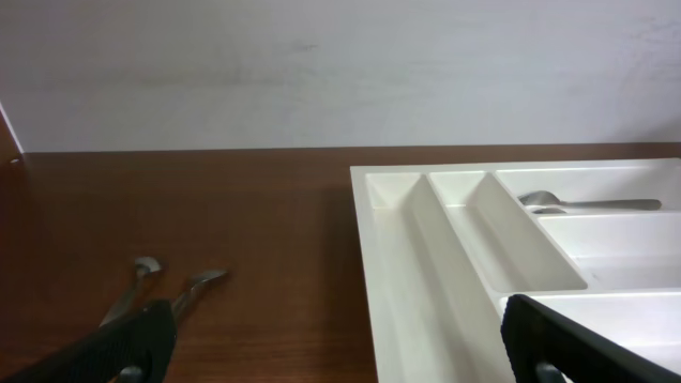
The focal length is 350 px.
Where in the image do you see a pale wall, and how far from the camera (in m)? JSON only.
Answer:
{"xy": [320, 63], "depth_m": 0.556}

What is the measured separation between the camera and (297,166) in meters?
0.555

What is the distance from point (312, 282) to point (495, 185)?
0.811ft

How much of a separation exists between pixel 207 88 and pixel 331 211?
310 millimetres

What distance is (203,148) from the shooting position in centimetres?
61.5

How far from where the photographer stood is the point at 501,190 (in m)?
0.402

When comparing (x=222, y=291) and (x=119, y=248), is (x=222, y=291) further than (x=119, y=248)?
No

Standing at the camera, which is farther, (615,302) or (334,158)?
(334,158)

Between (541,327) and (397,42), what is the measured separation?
1.768 feet

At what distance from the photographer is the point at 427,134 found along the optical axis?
0.614m

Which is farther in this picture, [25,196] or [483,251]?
[25,196]

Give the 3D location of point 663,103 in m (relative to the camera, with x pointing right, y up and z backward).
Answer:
(0.561, 0.154, -0.597)

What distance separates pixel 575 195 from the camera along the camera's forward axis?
45.1 centimetres

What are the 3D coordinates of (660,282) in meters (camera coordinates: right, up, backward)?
(0.310, -0.089, -0.332)

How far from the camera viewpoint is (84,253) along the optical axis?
1.240ft

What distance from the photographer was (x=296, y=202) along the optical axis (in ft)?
1.518

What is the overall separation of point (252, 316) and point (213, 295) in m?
0.048

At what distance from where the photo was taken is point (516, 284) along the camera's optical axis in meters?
0.337
